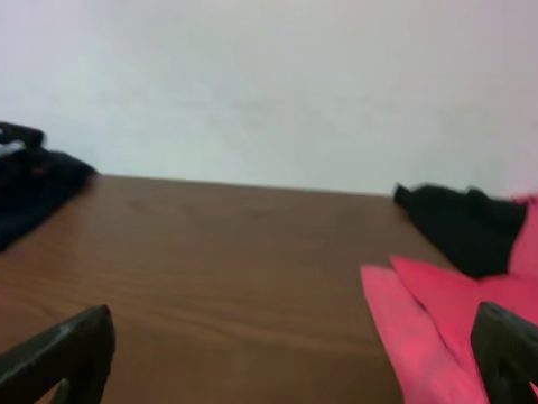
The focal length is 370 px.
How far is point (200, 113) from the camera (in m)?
0.609
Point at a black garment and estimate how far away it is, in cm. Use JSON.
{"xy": [466, 222], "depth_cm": 50.9}
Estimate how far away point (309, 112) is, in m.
0.580
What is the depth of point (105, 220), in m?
0.532
